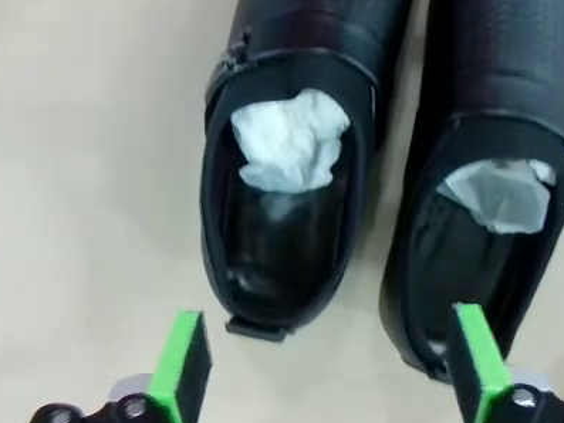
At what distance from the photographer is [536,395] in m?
0.094

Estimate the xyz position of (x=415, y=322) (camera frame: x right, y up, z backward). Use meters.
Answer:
(0.057, -0.048, -0.213)

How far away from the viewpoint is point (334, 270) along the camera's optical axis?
0.219 m

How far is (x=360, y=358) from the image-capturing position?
313 mm

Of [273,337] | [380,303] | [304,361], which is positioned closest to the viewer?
[273,337]

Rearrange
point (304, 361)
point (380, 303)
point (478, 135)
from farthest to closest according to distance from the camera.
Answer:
point (304, 361) > point (380, 303) > point (478, 135)

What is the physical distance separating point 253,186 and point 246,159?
0.014 meters

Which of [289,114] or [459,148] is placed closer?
[459,148]

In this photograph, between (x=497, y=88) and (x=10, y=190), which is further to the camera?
(x=10, y=190)

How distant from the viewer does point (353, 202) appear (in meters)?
0.208

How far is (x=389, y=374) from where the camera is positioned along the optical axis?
313mm

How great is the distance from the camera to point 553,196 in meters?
0.199

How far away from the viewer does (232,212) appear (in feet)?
0.805

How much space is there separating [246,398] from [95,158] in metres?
0.183

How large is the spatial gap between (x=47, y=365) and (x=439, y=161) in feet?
1.026

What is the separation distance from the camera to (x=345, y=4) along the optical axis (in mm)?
203

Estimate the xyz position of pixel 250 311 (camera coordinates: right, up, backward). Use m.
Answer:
(-0.014, -0.044, -0.222)

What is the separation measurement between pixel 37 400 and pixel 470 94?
0.371 metres

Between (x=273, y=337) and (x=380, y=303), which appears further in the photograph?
(x=380, y=303)

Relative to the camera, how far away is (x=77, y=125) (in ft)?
0.997

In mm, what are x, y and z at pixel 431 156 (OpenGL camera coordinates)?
(59, 21, -198)

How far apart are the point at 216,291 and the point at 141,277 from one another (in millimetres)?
111

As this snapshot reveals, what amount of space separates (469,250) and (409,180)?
0.203 ft
